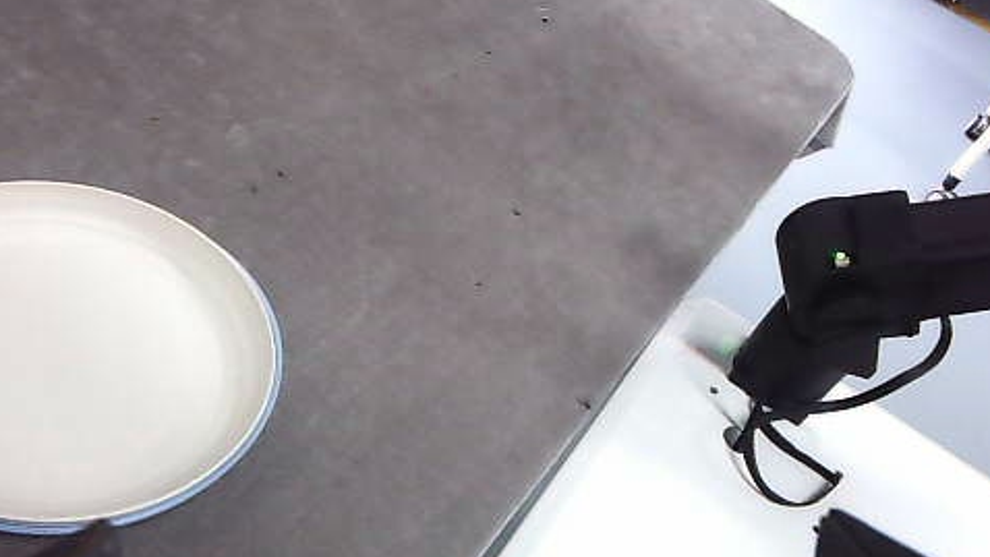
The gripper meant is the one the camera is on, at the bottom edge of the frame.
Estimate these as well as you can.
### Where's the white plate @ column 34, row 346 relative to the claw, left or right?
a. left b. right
a

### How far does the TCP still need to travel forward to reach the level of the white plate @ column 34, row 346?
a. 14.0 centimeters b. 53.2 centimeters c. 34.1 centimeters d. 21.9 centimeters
c

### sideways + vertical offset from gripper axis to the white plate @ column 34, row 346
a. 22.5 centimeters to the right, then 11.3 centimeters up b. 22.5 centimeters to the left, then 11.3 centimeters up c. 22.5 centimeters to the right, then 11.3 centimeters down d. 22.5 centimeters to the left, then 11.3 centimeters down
d

